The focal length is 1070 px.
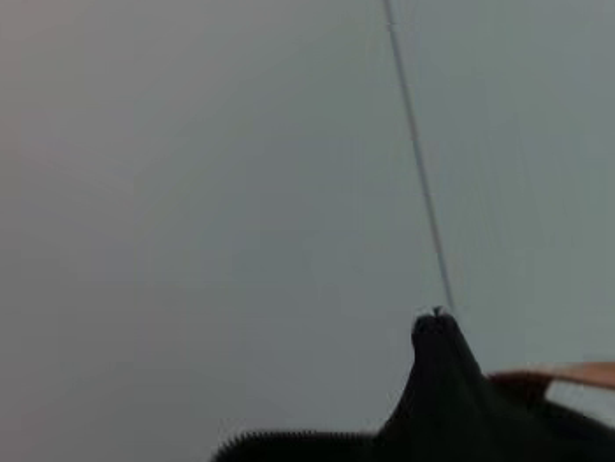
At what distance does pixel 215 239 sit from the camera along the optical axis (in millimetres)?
571

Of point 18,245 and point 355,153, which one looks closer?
point 18,245

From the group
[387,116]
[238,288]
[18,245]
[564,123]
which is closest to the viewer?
[18,245]

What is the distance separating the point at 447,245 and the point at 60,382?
28.4cm

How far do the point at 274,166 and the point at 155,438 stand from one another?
169 millimetres

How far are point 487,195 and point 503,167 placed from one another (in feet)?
0.099

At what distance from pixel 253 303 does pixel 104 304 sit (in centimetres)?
9.1

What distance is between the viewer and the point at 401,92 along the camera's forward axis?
693 mm

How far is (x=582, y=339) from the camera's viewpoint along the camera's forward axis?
2.498 ft

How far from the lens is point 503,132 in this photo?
0.751 m

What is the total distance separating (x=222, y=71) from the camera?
1.958 ft

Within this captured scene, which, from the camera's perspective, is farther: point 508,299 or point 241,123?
point 508,299

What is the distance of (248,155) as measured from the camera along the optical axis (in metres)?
0.597

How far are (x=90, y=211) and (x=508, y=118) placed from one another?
1.140 ft

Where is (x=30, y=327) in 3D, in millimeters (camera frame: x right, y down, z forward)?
(-126, 44, 495)

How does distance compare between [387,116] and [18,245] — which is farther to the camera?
[387,116]

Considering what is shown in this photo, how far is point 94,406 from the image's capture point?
1.677ft

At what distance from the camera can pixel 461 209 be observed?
2.316 ft

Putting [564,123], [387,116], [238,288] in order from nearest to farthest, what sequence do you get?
1. [238,288]
2. [387,116]
3. [564,123]

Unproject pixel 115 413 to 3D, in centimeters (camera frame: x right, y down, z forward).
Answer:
(-9.2, 8.8, 51.8)

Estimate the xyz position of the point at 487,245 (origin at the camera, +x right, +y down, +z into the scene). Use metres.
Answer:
(0.121, 0.009, 0.715)

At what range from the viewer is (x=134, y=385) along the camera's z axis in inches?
20.75
